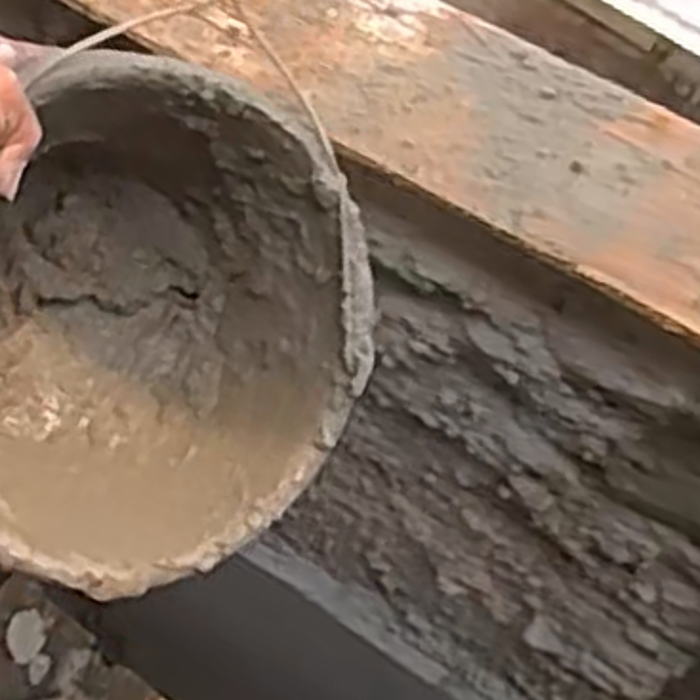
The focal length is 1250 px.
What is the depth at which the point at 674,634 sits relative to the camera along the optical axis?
983mm

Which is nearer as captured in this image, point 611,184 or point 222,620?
point 611,184

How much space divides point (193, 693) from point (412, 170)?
103.0 cm

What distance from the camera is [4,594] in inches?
50.89

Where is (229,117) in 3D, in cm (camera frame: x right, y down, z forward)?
(-5.8, -11.3, 59.8)

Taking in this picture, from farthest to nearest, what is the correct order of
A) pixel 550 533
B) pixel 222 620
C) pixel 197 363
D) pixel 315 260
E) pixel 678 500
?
1. pixel 222 620
2. pixel 550 533
3. pixel 678 500
4. pixel 197 363
5. pixel 315 260

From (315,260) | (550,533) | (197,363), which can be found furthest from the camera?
(550,533)

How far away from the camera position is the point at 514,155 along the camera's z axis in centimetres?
67.4

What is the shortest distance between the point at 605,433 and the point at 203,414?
26.2 cm

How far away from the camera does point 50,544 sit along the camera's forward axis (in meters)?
0.576

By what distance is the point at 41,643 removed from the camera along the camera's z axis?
4.173 ft

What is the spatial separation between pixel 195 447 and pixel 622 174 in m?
0.269

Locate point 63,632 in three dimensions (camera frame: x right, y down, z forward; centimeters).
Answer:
(-29.5, 28.9, 128.0)

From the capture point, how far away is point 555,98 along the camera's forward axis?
689 millimetres

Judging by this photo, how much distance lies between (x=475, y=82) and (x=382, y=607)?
0.798m

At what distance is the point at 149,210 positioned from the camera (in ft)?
2.339

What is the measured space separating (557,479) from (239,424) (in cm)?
29.9

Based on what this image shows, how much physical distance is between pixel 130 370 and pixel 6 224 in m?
0.112

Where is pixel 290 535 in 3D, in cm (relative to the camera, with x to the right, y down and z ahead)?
(-6.7, 20.0, 137.7)

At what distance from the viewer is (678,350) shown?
2.270 ft

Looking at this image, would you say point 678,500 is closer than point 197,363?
No

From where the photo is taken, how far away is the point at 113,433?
703mm
